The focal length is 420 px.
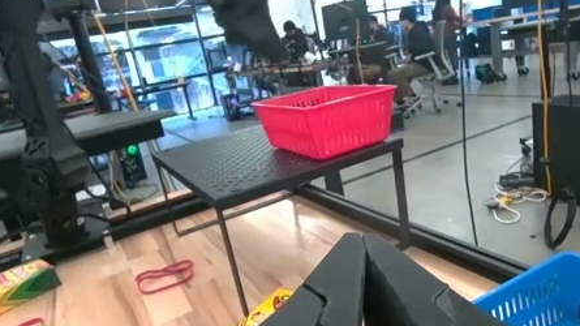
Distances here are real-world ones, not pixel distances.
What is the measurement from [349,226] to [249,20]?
30.1 cm

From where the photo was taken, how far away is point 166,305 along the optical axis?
48.7cm

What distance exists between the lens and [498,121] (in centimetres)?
399.3

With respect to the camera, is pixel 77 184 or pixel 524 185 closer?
pixel 77 184

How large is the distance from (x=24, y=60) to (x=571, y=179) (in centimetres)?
238.1

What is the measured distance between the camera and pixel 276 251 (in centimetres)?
56.1

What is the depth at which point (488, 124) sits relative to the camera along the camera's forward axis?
3.985m

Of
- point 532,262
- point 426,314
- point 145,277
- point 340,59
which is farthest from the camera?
point 340,59

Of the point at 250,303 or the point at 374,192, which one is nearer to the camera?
the point at 250,303

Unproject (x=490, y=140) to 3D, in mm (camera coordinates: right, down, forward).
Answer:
(1791, -203, 3624)

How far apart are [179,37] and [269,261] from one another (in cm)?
410.1

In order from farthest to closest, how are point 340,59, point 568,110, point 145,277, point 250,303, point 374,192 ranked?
1. point 340,59
2. point 374,192
3. point 568,110
4. point 145,277
5. point 250,303

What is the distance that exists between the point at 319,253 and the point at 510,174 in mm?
2624

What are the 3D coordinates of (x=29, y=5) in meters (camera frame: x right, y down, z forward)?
(-0.362, -0.219, 0.628)

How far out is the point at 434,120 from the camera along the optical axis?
4190 millimetres

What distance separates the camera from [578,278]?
0.309 meters

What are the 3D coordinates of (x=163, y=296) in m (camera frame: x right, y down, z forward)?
(-0.148, 0.159, 0.508)

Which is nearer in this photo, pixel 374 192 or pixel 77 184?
pixel 77 184

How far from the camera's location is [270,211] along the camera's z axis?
703mm

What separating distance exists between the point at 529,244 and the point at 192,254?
185.2 cm

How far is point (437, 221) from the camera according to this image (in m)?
2.265

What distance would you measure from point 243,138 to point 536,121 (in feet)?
7.191

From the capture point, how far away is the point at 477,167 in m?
3.055
